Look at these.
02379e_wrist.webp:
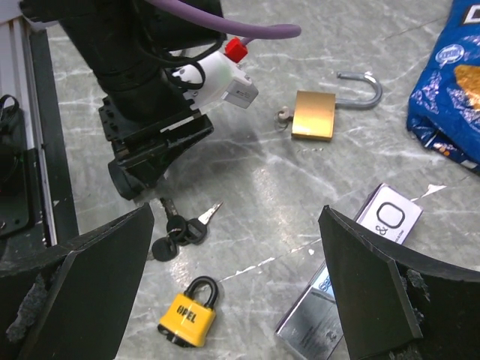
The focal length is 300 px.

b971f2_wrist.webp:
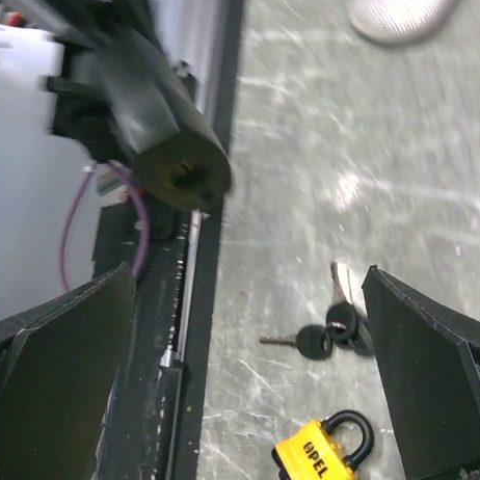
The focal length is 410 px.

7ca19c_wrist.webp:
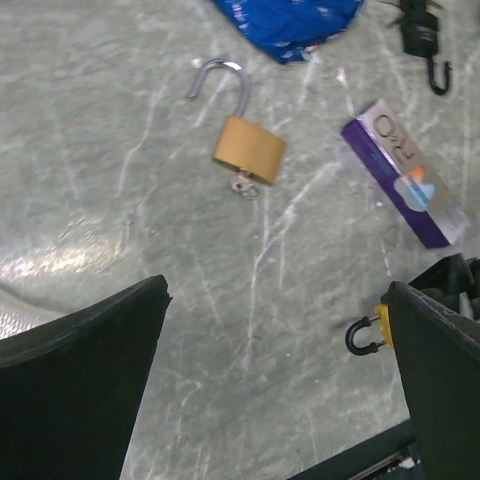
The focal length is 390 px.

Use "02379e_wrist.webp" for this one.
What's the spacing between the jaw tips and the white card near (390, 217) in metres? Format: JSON {"estimate_m": 0.211}
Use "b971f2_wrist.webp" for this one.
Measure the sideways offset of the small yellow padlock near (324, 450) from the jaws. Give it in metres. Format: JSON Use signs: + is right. {"right_m": 0.047}
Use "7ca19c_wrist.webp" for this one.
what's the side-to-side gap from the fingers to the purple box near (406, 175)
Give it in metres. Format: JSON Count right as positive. {"right_m": 0.135}
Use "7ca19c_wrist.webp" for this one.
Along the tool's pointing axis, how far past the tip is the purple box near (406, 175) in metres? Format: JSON {"estimate_m": 0.267}
